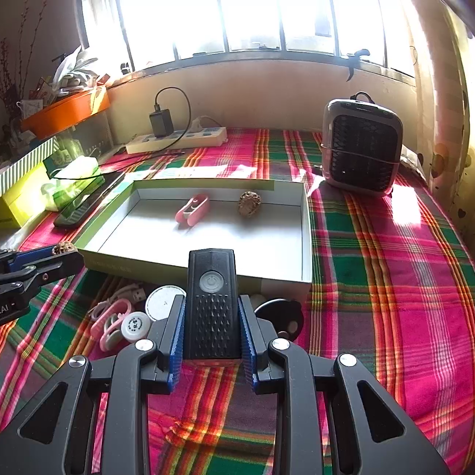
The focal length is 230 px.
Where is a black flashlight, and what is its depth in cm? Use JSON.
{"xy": [211, 303], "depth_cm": 10.9}
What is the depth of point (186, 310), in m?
0.107
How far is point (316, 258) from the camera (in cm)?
20.9
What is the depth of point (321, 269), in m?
0.199
